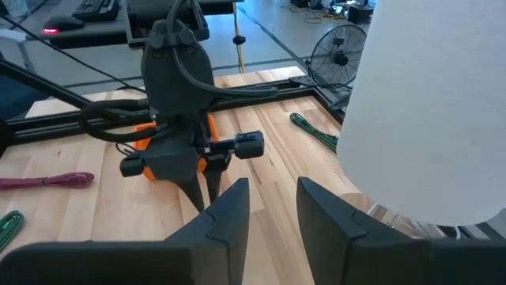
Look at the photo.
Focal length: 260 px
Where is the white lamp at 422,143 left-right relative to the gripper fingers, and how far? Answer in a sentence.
It's 113 millimetres to the right.
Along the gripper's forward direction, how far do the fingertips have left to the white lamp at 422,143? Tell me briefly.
77 millimetres forward.
